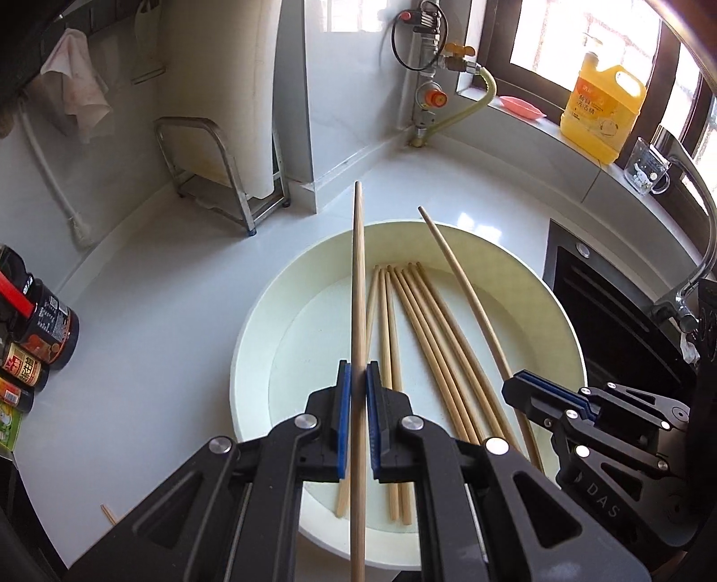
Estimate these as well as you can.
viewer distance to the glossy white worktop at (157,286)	30 cm
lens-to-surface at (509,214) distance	40 cm
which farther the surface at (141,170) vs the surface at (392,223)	The surface at (141,170)
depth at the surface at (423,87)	36 cm
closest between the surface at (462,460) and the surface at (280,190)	The surface at (462,460)
